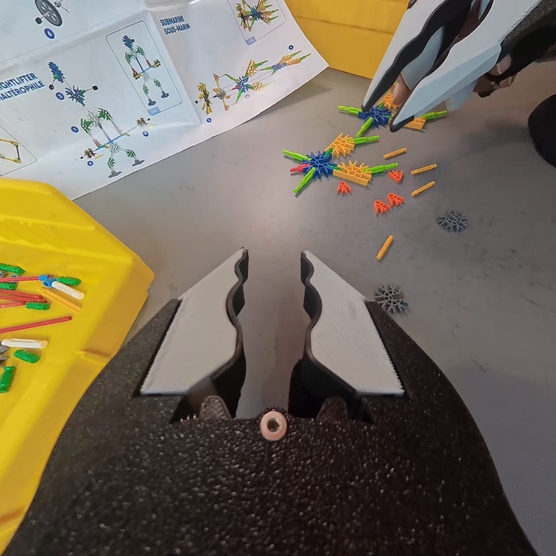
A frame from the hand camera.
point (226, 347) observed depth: 0.075 metres
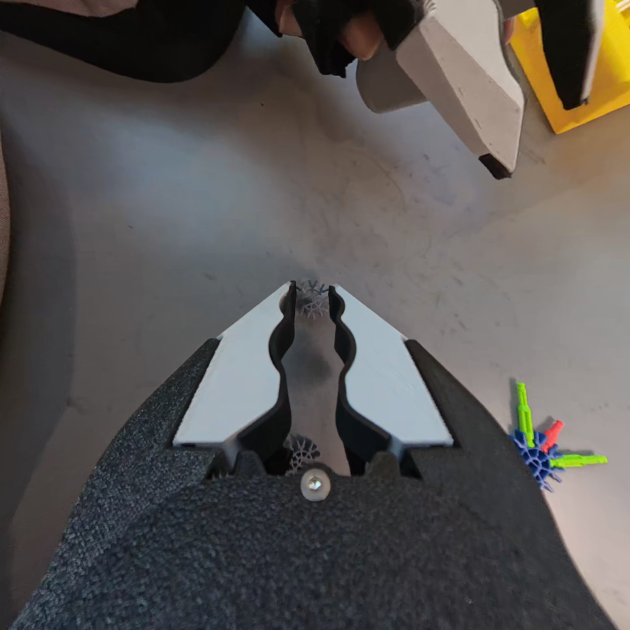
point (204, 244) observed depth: 0.161 metres
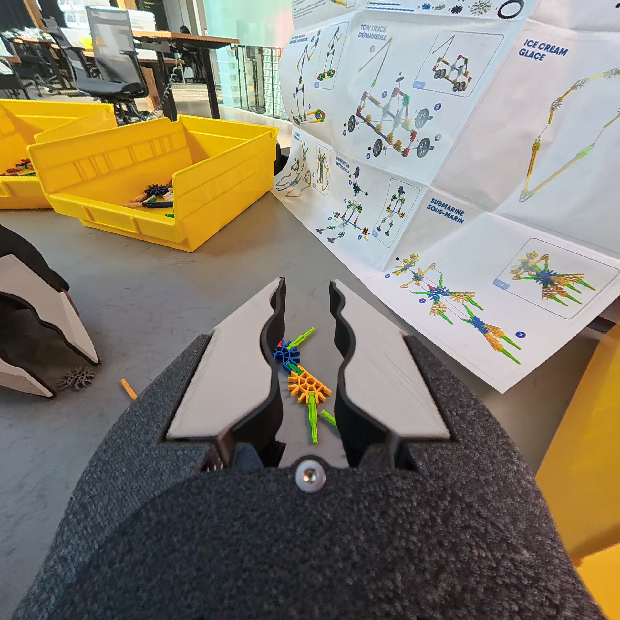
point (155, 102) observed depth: 3.684 metres
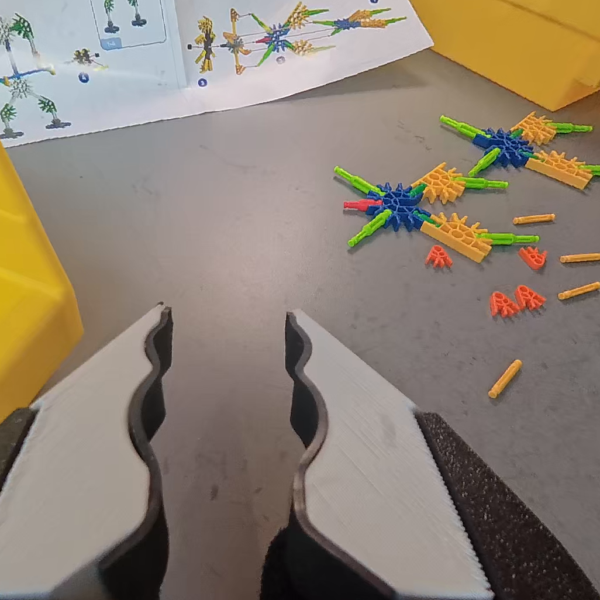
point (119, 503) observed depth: 0.068 metres
